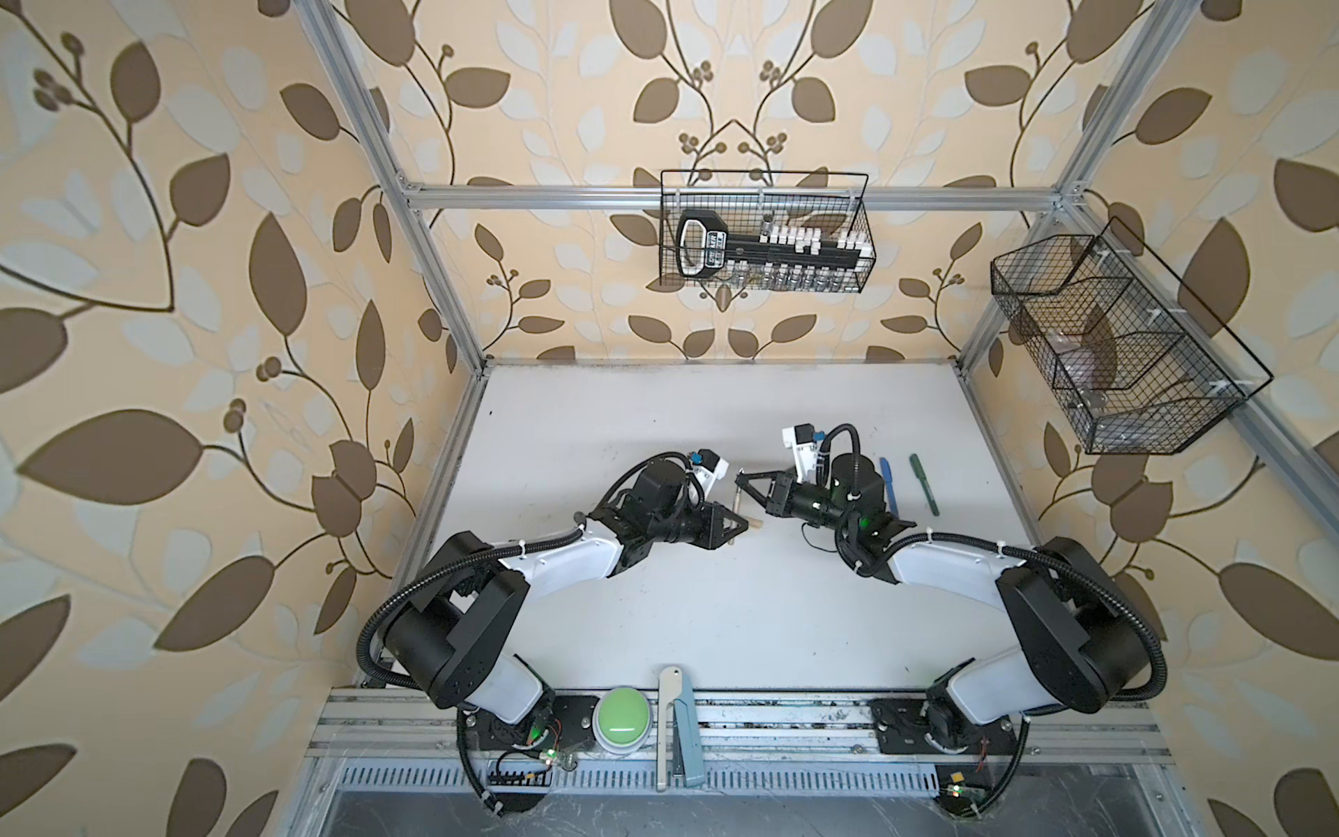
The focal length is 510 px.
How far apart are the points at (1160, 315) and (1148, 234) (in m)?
0.16
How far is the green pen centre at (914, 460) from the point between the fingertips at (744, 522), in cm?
43.2
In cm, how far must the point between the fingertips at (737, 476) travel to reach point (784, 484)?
10.9
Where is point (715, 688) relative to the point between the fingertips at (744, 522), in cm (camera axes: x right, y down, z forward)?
-5.0, 24.5, -4.6
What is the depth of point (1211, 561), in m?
0.68
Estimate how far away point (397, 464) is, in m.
0.95
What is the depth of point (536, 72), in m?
0.80
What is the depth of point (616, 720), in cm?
73.6
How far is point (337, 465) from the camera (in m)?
0.79
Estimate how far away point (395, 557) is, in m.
0.96
